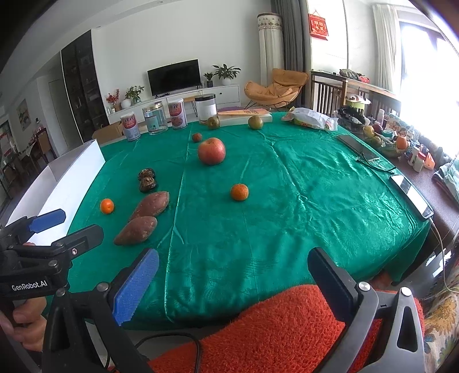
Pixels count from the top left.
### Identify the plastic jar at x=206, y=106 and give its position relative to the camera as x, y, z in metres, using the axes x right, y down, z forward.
(-0.099, -0.350, 0.616)

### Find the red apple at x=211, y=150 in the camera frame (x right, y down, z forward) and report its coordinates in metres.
(-0.047, -0.105, 0.388)

